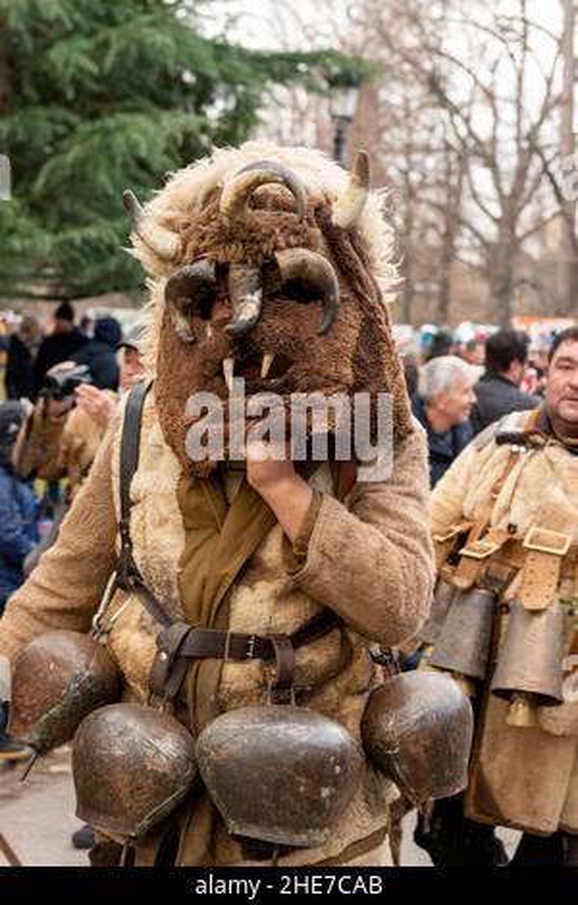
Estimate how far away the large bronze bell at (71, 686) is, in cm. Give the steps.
Edge pixels: (45, 633), (44, 755)
Actual size: about 24.6 cm
Apparent size = sqrt((45 - 44)^2 + (755 - 633)^2) = 122 px
Focal length: about 1300 px
Distance = focal length * actual size / apparent size = 1300 * 24.6 / 122 = 262.1 cm
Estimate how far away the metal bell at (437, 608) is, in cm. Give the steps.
Edge pixels: (446, 581), (426, 644)
Actual size: about 20.8 cm
Apparent size = sqrt((446 - 426)^2 + (644 - 581)^2) = 66 px
Distance = focal length * actual size / apparent size = 1300 * 20.8 / 66 = 409.7 cm
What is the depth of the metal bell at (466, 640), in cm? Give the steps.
Edge pixels: (474, 588), (455, 674)
Actual size: about 26.5 cm
Apparent size = sqrt((474 - 455)^2 + (674 - 588)^2) = 88 px
Distance = focal length * actual size / apparent size = 1300 * 26.5 / 88 = 391.5 cm
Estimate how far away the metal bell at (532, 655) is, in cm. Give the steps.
Edge pixels: (531, 610), (524, 724)
Actual size: about 32.9 cm
Apparent size = sqrt((531 - 524)^2 + (724 - 610)^2) = 114 px
Distance = focal length * actual size / apparent size = 1300 * 32.9 / 114 = 375.2 cm
